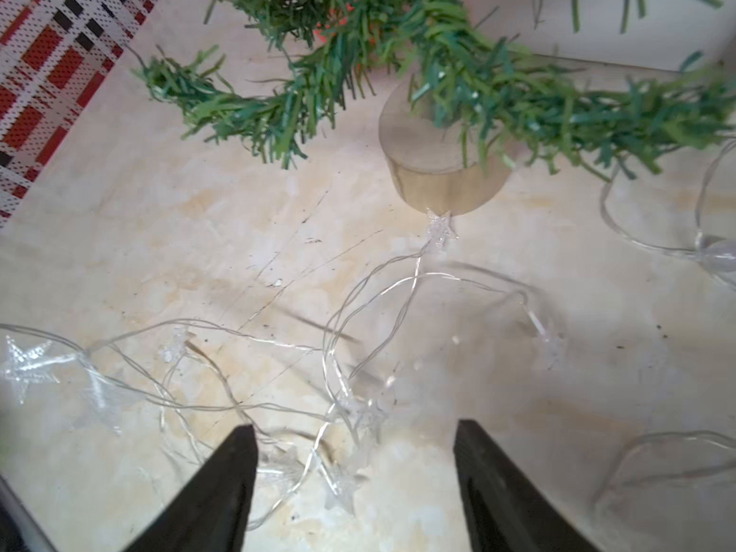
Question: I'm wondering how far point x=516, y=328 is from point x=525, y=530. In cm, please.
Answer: 16.1 cm

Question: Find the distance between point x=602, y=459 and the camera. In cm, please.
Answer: 17.8 cm

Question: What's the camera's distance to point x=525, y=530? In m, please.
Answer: 0.064 m

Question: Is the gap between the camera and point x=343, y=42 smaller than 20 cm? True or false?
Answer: True

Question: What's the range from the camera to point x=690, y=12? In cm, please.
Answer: 20.7 cm

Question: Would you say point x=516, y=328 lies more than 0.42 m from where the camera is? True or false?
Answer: False

